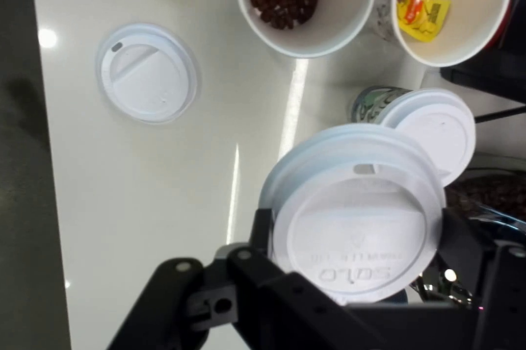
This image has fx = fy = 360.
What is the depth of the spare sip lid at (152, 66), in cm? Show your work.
True size ≈ 8.4 cm
Edge pixels: (118, 108), (176, 38)
Size in the image = √((176 - 118)² + (108 - 38)²) = 91 px
Distance from the camera = focal length × true size / size in the image = 360 × 8.4 / 91 = 33.2 cm
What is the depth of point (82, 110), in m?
0.350
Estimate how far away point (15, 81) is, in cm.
111.9
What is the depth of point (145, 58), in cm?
32.1
